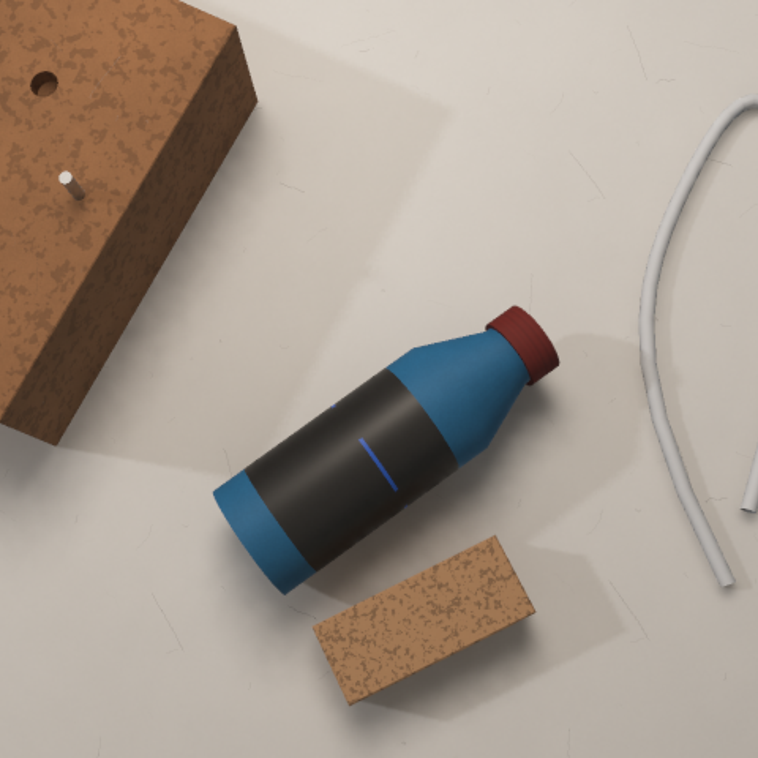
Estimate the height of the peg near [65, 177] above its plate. 1.6 cm
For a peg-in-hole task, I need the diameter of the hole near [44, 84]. 1.1 cm
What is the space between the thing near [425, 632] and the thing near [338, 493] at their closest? 1.5 cm
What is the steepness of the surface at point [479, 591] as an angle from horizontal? 0 deg
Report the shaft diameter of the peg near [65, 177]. 0.5 cm
